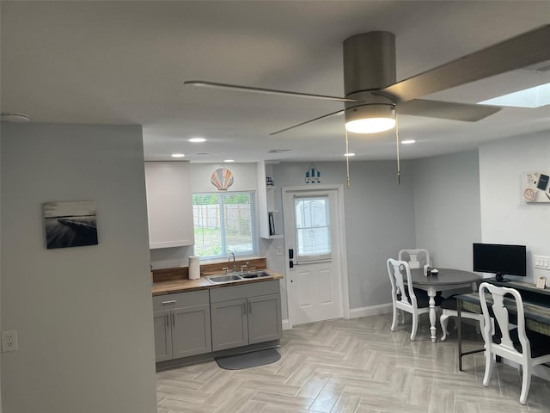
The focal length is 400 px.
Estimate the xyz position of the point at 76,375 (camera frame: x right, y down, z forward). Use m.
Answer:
(-1.24, 1.05, 2.46)

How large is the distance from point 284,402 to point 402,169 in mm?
4203

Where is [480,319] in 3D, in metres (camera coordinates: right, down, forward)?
(2.36, 1.29, 4.53)

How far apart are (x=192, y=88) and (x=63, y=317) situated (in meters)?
1.67

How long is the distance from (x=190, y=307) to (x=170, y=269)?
690mm

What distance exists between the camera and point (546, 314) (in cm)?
340

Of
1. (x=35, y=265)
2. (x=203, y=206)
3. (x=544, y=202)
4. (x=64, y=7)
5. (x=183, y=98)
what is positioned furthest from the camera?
(x=203, y=206)

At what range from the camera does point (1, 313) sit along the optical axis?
7.54 feet

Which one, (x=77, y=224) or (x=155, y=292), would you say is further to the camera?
(x=155, y=292)

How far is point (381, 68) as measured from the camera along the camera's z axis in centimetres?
124

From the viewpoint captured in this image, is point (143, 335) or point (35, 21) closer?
point (35, 21)

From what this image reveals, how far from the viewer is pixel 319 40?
4.27 feet

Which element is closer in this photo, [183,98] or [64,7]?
[64,7]

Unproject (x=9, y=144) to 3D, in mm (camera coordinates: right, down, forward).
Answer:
(-1561, -361, 2320)

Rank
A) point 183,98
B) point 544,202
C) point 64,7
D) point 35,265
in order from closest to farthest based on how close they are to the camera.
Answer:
point 64,7, point 183,98, point 35,265, point 544,202

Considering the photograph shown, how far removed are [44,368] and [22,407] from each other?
0.78ft

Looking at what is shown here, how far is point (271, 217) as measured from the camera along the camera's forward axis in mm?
5598

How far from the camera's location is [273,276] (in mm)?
5090

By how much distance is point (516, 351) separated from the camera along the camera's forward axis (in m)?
3.56

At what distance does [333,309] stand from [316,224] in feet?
4.55

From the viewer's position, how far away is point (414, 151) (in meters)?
5.19

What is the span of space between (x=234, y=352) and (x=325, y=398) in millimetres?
1528

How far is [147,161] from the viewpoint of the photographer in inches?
187
